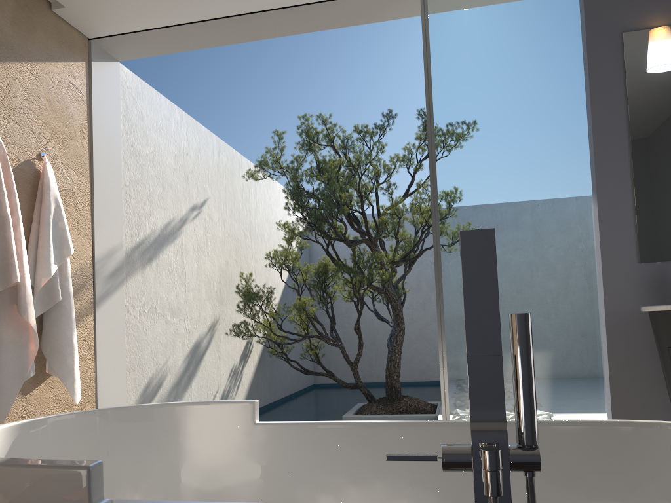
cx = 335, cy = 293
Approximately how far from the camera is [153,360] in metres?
4.62

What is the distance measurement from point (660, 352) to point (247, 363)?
15.5ft

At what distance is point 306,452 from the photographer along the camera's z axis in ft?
6.05

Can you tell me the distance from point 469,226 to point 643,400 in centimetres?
133

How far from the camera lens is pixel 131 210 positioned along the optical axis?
4425mm

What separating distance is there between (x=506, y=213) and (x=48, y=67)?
2934 mm

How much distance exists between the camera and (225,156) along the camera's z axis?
6.33 metres

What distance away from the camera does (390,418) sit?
600 cm

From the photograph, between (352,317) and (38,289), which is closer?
(38,289)

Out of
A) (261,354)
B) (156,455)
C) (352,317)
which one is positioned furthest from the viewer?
(352,317)

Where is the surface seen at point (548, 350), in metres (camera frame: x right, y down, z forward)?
(1.21, 0.33, 3.30)

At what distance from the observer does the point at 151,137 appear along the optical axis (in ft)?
15.7

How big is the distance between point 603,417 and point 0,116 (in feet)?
12.2

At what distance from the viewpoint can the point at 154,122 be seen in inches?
190

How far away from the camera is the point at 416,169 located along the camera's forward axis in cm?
580

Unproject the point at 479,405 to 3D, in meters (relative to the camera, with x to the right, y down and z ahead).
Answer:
(0.22, 0.17, 0.88)

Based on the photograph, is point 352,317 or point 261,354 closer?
point 261,354

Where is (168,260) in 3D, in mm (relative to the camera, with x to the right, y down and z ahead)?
(-1428, -278, 4942)

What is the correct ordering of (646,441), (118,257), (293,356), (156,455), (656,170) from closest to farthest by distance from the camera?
(646,441) → (156,455) → (656,170) → (118,257) → (293,356)

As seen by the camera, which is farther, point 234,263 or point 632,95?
point 234,263

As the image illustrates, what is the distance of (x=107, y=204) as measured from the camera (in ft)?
13.5

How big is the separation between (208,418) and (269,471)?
271 mm

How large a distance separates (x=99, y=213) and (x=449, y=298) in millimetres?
2450
